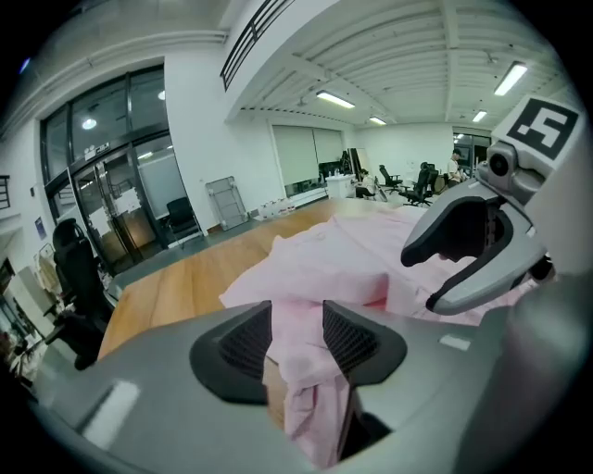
> Not the pixel distance, the real one: how far is pixel (x=318, y=347) from pixel (x=248, y=143)? Spell it out.
three hundred seventy-nine centimetres
> Not the pixel distance, the real one: how far is pixel (x=381, y=218) from pixel (x=235, y=159)? Spell it out.
three hundred thirty-nine centimetres
> Not the pixel distance, the real one: how far is pixel (x=295, y=329) from pixel (x=387, y=196)? Spell it out.
five hundred three centimetres
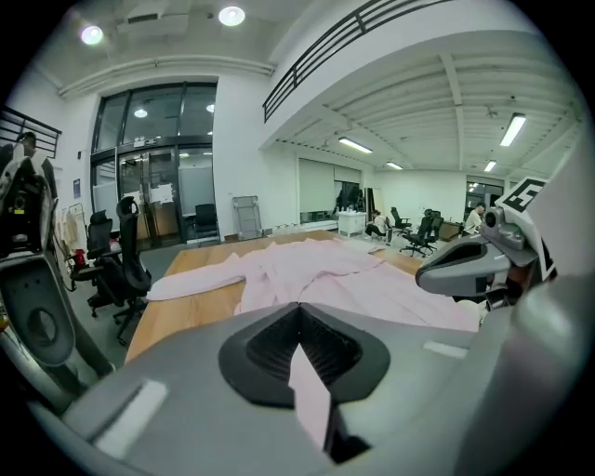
> Not the pixel distance, the real one: how far is pixel (x=195, y=143) from pixel (x=346, y=118)? Spell it out.
three hundred forty-eight centimetres
> Not the pixel distance, the real one: how far is pixel (x=284, y=132) from pixel (x=230, y=182)? Spell it out.
one hundred seventy-four centimetres
> Not the pixel distance, the real one: how far is pixel (x=397, y=129) from pixel (x=380, y=130)? Spell it out.
thirty-seven centimetres
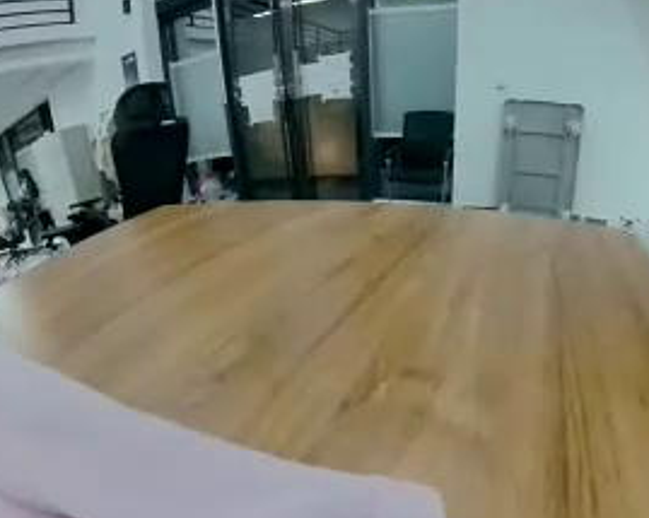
> Not the pixel distance, the real one: how far is pixel (x=546, y=145) from pixel (x=343, y=157)? Spell it out.
two hundred eight centimetres
> Not the pixel distance, the real one: how far is pixel (x=375, y=39) from pixel (x=346, y=396)? Spell it out.
four hundred ten centimetres
> Not the pixel distance, the real one: how far is pixel (x=300, y=85) from pixel (x=382, y=97)? Spell it out.
eighty-nine centimetres
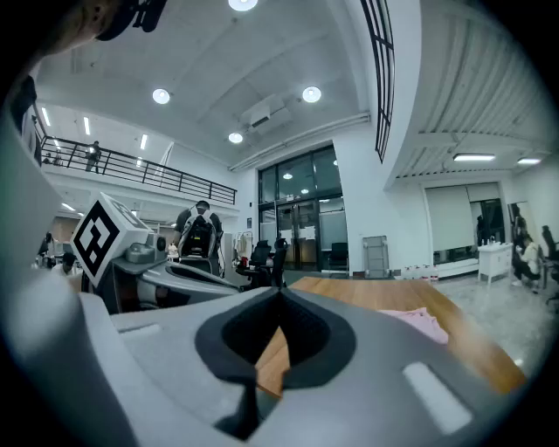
> Not the pixel distance, the real one: how far is pixel (x=339, y=255) from pixel (x=355, y=123)? Spell it out.
four hundred thirty-seven centimetres
> Not the pixel distance, the real one: how far is pixel (x=257, y=163) from pixel (x=362, y=188)? Spell it out.
four hundred forty-six centimetres
> Not the pixel distance, the real one: how far is pixel (x=306, y=270) from pixel (x=331, y=257)? Spell it out.
one hundred eleven centimetres
